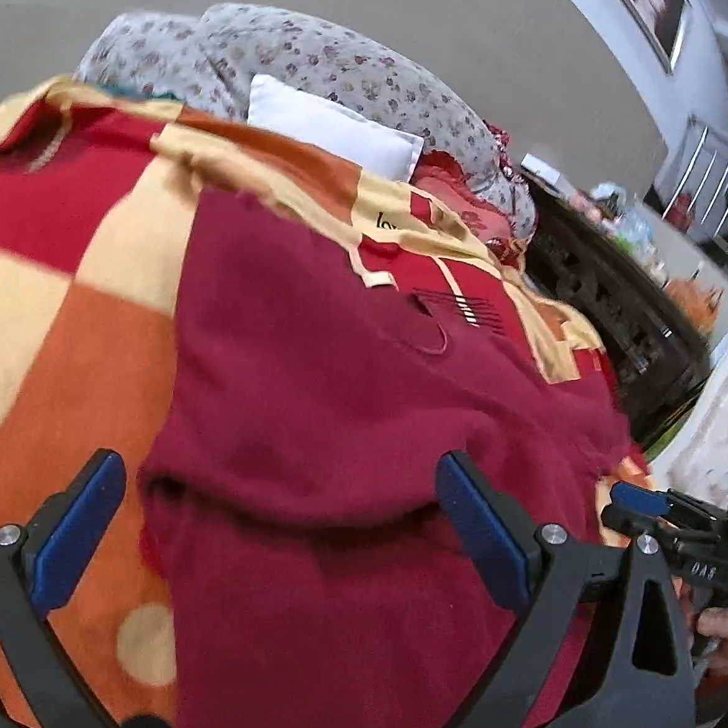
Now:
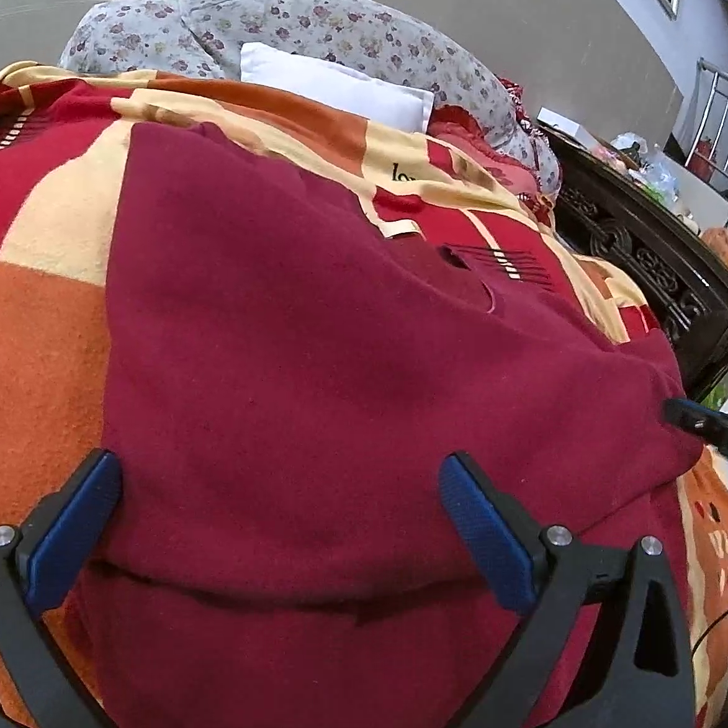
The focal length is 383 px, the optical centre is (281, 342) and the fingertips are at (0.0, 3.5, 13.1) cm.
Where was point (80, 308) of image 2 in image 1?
[151, 330]
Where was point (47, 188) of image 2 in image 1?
[116, 222]
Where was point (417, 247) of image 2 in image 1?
[392, 298]
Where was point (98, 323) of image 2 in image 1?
[167, 344]
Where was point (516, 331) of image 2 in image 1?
[463, 368]
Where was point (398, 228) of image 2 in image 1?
[377, 279]
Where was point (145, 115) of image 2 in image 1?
[180, 159]
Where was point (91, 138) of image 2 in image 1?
[138, 174]
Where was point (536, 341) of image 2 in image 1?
[476, 377]
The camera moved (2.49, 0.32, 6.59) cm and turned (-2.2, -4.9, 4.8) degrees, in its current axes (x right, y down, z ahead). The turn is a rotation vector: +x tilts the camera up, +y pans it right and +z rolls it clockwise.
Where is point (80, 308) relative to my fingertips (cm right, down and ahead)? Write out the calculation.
In image 1: (151, 330)
Lens distortion: too large to triangulate
Estimated depth ≈ 13.6 cm
Right of the camera ≈ -7.9 cm
Down from the camera ≈ -1.3 cm
From the fingertips = (right, down, depth) - fingertips = (-7.9, -1.3, 13.6) - (0.0, 3.5, 13.1) = (-7.9, -4.8, 0.5) cm
Is that point where the fingertips would close? no
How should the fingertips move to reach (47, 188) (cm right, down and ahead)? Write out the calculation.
In image 1: (116, 222)
Lens distortion: too large to triangulate
Estimated depth ≈ 15.7 cm
Right of the camera ≈ -12.0 cm
Down from the camera ≈ -7.8 cm
From the fingertips = (right, down, depth) - fingertips = (-12.0, -7.8, 15.7) - (0.0, 3.5, 13.1) = (-12.0, -11.3, 2.6) cm
Is that point where the fingertips would close? no
